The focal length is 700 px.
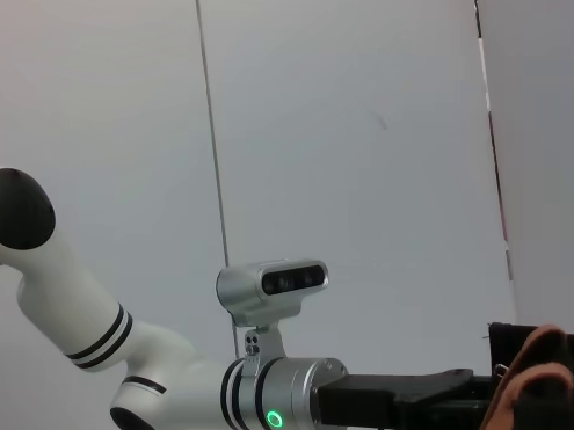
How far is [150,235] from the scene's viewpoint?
0.876m

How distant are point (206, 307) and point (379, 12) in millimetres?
459

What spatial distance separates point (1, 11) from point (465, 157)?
24.65 inches

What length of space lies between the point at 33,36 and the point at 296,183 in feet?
1.216

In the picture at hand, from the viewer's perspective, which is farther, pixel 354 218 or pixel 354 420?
pixel 354 218

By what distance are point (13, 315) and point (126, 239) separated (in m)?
0.158

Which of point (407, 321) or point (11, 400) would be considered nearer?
point (11, 400)

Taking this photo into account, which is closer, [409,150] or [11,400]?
[11,400]

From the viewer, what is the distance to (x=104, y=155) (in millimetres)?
866

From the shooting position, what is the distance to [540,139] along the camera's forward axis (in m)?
0.921

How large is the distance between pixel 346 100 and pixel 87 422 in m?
0.524

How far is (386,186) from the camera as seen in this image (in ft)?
3.130

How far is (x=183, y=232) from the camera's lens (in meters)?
0.886

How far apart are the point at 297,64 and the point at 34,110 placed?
33.7cm

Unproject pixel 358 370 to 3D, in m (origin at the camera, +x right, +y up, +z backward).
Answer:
(0.096, -0.207, -0.936)

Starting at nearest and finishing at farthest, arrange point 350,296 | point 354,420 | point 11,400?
point 354,420 → point 11,400 → point 350,296

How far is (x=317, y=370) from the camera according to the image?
49.0 centimetres

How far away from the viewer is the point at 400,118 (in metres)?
0.962

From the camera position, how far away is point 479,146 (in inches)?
38.89

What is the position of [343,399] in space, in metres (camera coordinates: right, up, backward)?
(0.037, -0.122, -0.464)

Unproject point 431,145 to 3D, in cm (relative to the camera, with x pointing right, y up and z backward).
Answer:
(19.9, 9.5, -97.1)

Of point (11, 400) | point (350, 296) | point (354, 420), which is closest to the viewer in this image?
point (354, 420)

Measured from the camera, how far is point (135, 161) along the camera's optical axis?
87.5 cm
